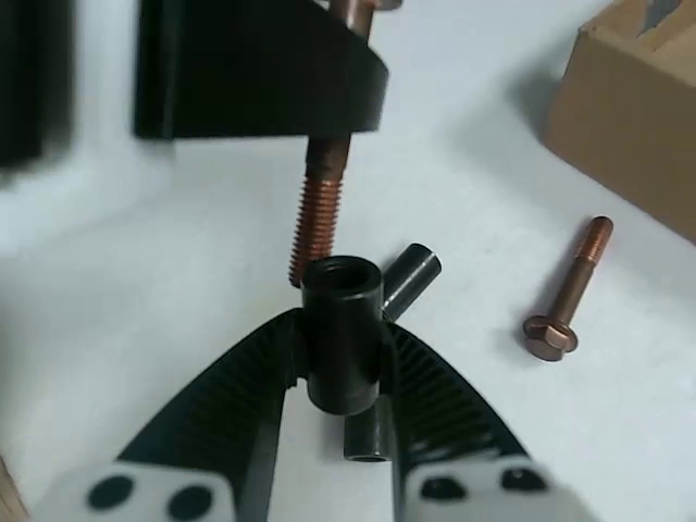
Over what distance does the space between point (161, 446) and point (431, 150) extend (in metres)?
0.20

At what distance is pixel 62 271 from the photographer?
0.23 metres

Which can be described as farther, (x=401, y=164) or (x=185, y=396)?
(x=401, y=164)

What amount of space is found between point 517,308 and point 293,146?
0.14 m

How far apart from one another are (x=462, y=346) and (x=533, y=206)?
0.263 ft

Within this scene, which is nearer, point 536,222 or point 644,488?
point 644,488

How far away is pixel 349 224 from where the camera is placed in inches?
9.13

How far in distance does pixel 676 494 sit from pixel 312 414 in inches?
5.17

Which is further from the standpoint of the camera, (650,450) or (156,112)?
(650,450)

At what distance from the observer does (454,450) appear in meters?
0.08

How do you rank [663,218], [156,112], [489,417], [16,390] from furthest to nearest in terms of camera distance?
[663,218] > [16,390] > [489,417] > [156,112]

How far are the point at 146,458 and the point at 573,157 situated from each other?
22.7 cm

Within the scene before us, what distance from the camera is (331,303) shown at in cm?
11.1

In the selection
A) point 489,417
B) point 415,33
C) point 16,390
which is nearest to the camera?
point 489,417

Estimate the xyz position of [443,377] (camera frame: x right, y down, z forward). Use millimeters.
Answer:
(19, 26, 107)

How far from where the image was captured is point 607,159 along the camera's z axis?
0.735 ft

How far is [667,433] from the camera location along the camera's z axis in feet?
0.59

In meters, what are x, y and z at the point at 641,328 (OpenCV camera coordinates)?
(0.115, 0.028, 0.200)

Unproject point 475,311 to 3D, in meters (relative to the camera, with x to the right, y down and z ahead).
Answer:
(0.050, 0.021, 0.207)

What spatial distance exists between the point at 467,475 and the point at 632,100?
17.9cm

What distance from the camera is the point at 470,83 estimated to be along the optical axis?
27.7cm

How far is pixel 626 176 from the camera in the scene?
0.22 m

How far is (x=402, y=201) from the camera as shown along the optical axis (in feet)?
0.78
